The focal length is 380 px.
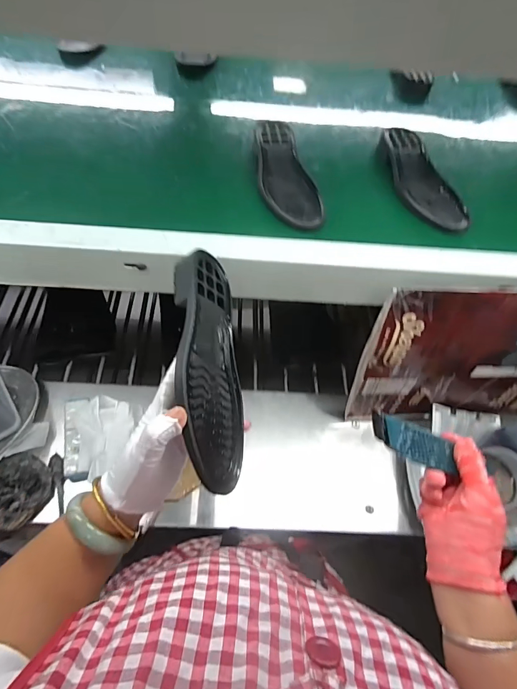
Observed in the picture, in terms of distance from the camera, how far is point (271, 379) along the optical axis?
0.81m

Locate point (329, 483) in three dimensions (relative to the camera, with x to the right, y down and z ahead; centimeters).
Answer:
(12.5, 24.7, 70.4)

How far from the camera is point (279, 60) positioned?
2.533ft

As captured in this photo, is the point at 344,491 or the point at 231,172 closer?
the point at 231,172

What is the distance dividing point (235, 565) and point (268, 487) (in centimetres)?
37.8

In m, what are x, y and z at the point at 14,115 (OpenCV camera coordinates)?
(-0.402, -0.378, 0.597)

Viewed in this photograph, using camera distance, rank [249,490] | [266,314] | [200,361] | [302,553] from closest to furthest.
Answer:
[200,361], [302,553], [249,490], [266,314]

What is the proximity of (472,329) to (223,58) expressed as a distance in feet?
2.33

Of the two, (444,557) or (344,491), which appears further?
(344,491)

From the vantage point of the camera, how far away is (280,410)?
0.75m

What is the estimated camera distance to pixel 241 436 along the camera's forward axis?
0.37 metres

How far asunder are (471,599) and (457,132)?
143.8 cm

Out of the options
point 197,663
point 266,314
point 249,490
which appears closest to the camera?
point 197,663

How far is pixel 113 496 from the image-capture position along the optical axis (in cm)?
32.5

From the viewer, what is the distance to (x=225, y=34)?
734mm

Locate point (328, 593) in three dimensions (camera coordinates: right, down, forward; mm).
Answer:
(59, 211, 340)

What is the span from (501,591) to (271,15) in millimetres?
946

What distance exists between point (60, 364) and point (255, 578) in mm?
624

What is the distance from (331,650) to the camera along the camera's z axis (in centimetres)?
27.4

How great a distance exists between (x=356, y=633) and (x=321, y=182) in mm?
549

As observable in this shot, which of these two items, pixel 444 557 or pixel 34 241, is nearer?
pixel 444 557

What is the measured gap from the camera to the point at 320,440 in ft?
2.40

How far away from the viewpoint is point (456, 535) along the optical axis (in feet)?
1.26
